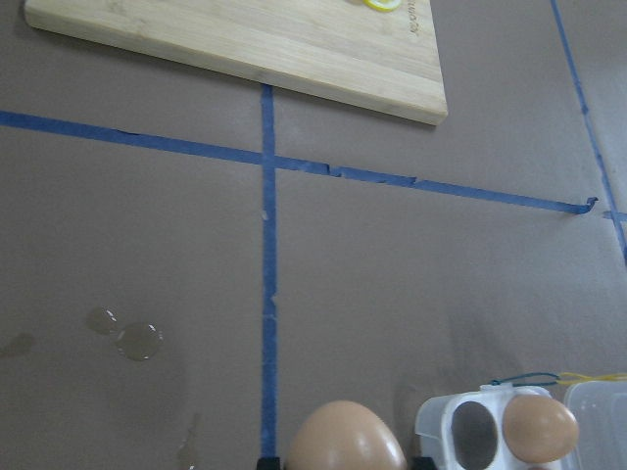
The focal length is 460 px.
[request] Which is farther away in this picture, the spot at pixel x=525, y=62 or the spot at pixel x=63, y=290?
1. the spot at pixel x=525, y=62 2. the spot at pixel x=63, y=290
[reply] 1
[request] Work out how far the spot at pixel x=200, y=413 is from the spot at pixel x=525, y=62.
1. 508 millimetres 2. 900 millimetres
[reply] 1
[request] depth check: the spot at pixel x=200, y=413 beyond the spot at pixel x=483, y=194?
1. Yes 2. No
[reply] 2
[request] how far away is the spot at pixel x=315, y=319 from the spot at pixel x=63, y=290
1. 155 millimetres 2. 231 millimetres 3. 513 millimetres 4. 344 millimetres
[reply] 1
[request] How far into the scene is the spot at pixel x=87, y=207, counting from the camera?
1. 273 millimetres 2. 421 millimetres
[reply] 1
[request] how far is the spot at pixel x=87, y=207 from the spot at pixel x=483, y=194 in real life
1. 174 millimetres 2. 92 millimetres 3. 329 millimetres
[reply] 3
